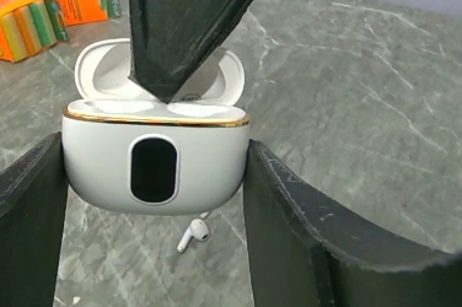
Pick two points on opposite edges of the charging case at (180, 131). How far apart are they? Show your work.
True size ~ 5.1 cm
Opposite edges: (63, 118), (248, 139)
Apparent size = sqrt((248 - 63)**2 + (139 - 118)**2) = 186 px
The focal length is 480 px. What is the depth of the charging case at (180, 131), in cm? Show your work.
Distance = focal length * true size / apparent size = 480 * 5.1 / 186 = 13.2 cm
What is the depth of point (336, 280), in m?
0.061
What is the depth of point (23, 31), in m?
0.666
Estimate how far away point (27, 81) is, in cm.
63.7
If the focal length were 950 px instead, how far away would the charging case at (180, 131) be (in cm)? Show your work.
Distance = focal length * true size / apparent size = 950 * 5.1 / 186 = 26.0 cm
